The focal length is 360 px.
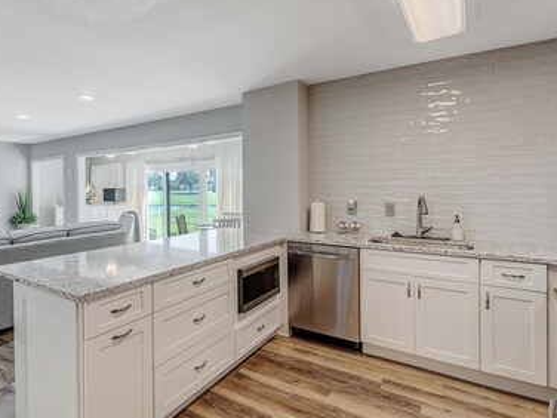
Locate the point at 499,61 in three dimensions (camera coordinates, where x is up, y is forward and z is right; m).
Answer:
(1.14, 2.94, 1.64)

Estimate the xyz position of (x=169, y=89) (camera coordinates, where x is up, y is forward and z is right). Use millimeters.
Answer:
(1225, 3434, -1134)

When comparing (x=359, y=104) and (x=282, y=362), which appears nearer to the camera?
(x=282, y=362)

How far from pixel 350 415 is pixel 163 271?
1.38 metres

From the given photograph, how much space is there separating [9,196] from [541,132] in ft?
26.9

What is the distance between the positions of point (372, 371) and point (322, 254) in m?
0.90

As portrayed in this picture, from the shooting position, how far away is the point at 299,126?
345 cm

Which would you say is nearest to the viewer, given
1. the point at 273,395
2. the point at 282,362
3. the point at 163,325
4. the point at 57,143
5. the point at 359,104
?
the point at 163,325

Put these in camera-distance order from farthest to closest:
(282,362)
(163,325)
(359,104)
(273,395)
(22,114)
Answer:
(22,114), (359,104), (282,362), (273,395), (163,325)

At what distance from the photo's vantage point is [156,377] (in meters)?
1.83

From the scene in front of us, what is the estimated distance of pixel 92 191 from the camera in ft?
26.4

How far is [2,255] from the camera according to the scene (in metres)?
2.65

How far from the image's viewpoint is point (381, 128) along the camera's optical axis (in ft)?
11.0

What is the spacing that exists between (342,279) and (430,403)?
3.09 feet

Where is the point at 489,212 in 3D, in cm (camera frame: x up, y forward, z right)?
(-1, 305, 159)

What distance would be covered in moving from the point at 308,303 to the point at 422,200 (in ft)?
4.14

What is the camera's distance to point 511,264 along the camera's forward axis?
2.52 metres

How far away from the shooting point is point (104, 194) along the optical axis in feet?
25.8

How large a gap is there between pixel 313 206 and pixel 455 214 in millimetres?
1148

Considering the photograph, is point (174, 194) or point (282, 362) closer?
point (282, 362)

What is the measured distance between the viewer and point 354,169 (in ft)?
11.4

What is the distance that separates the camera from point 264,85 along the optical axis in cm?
349

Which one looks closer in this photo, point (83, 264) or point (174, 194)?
point (83, 264)
